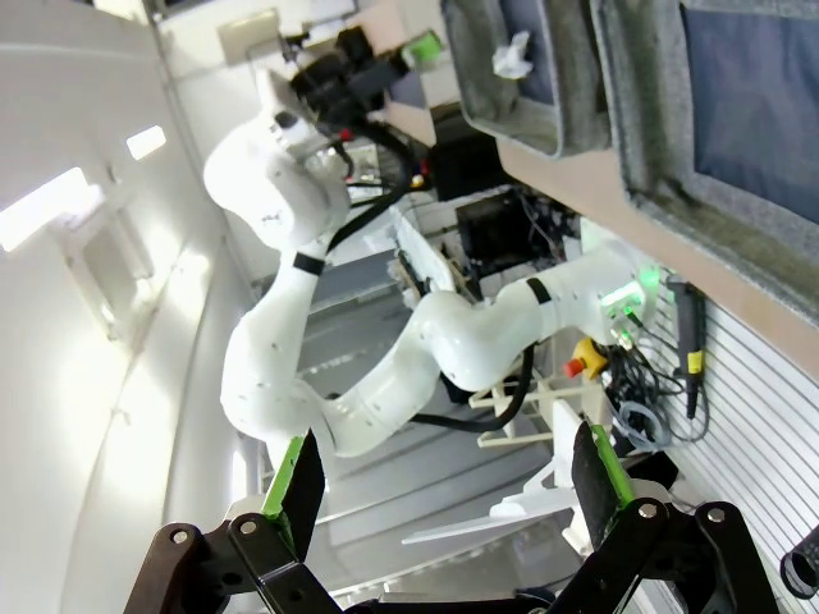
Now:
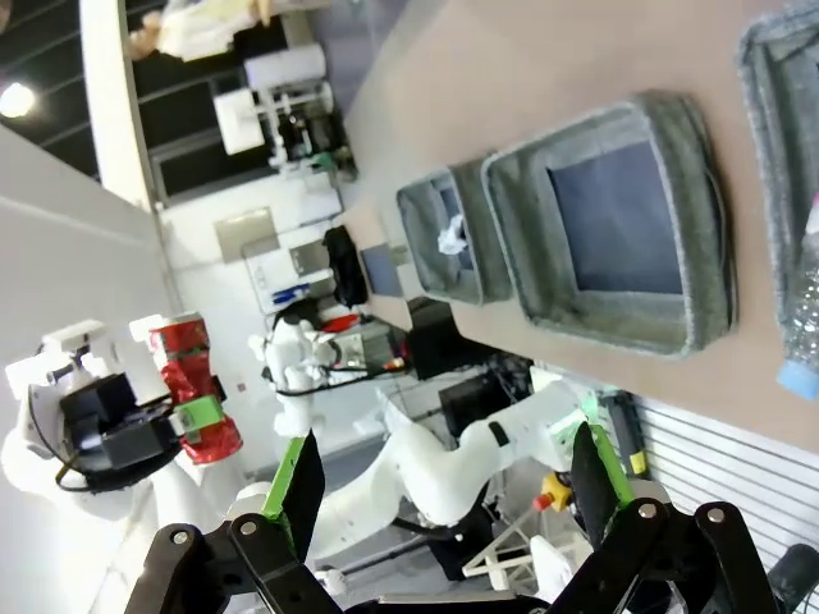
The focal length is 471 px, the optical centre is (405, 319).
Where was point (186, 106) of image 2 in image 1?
out of view
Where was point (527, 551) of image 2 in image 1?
[534, 386]
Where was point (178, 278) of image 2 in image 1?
[179, 86]
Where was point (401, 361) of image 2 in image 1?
[420, 179]
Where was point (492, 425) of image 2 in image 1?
[532, 282]
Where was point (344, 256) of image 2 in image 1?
[360, 59]
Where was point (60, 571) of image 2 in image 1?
[63, 425]
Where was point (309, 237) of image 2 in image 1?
[318, 37]
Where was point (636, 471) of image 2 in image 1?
[691, 371]
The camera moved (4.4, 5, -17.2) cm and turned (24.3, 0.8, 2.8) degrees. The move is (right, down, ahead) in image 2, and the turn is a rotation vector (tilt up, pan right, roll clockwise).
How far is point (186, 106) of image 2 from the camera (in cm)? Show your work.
In image 1: out of view, so can't triangulate
Estimated depth ≈ 484.0 cm
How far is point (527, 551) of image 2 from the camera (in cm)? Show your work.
In image 1: (534, 386)
Lens distortion: too large to triangulate
Estimated depth ≈ 228.0 cm
